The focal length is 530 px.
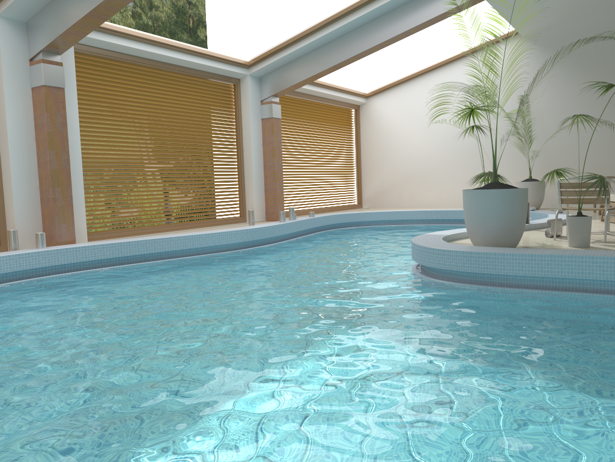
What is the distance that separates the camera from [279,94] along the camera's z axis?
11.2 m

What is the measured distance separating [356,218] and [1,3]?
7.85 metres

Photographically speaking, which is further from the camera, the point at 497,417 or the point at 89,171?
the point at 89,171

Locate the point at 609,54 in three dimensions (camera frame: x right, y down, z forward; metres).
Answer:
(6.83, -3.98, 12.03)

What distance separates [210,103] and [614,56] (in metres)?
9.06

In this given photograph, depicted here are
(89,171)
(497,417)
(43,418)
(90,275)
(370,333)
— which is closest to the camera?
(497,417)

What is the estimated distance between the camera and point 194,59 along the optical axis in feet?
31.9

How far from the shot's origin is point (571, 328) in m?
3.56

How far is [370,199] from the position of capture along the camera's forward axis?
15661 mm

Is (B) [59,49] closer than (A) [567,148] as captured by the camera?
Yes

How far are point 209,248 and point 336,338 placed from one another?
510 centimetres

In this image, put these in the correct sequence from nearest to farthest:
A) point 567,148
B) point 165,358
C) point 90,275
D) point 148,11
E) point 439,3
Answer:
point 165,358 → point 90,275 → point 439,3 → point 567,148 → point 148,11

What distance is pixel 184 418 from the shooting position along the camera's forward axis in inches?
93.4

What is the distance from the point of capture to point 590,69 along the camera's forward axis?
12.3 meters

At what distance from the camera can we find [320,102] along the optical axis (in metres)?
13.9

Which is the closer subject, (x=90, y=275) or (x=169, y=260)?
(x=90, y=275)

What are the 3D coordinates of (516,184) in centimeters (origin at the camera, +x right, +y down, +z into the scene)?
(484, -108, 1235)

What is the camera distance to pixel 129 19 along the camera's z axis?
19170 mm

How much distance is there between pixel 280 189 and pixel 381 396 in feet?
30.0

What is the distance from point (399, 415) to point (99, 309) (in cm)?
322

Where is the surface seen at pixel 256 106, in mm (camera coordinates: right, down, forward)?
(-1072, -2620, 11251)

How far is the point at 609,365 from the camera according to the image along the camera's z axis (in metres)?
2.84

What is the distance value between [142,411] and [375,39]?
875cm
